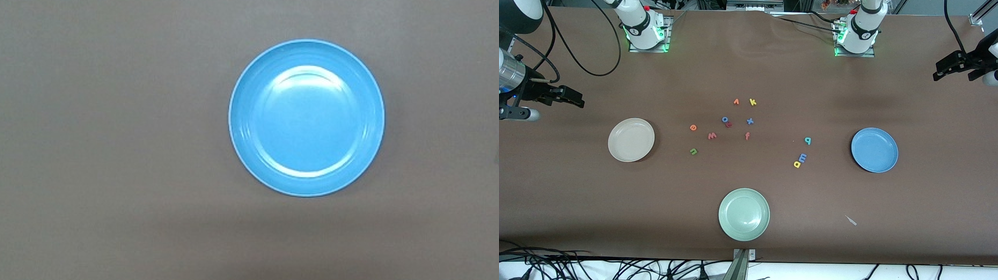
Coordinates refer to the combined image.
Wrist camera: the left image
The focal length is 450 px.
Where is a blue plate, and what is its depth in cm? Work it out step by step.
Position in the image: (307, 116)
Endpoints: (228, 118), (386, 118)
Span in the image = 386 − 228 = 158 px
Physical span ≈ 20.0 cm
Distance = focal length × physical span / span in the image = 450 × 20.0 / 158 = 57.0 cm
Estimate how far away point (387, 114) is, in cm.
59.2
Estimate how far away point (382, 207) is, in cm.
61.5
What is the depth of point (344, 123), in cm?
58.7
